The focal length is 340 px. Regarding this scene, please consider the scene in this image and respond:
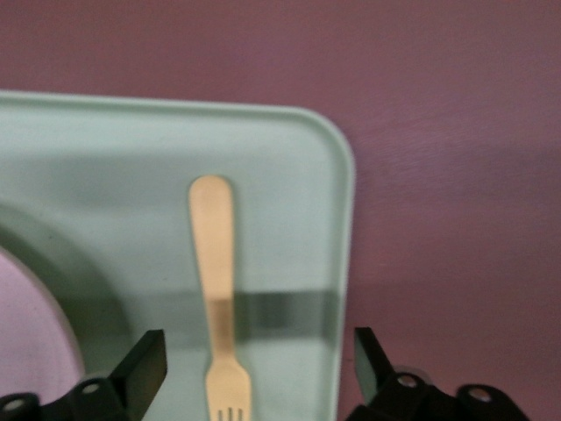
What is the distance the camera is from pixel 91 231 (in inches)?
7.17

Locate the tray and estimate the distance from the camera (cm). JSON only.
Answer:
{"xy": [289, 175], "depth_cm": 18.5}

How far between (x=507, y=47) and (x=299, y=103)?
0.12 m

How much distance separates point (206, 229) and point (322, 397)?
0.401ft

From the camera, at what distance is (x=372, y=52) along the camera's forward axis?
0.596 feet

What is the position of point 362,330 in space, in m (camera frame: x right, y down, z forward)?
(0.034, 0.050, 0.143)

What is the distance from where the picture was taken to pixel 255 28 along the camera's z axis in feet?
0.58

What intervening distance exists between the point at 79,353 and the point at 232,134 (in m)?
0.15

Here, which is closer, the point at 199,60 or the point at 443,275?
the point at 199,60

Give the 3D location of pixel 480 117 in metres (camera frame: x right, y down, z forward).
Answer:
(0.112, -0.054, 0.190)

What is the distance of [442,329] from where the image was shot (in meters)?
0.20

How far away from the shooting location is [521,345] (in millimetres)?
209

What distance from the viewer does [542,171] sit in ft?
0.64

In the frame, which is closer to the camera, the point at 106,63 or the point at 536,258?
the point at 106,63

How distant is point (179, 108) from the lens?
0.18m

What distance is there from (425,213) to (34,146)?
0.707 feet

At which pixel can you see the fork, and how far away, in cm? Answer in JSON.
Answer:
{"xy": [217, 289], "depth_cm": 18.7}

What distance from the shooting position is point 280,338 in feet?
0.65
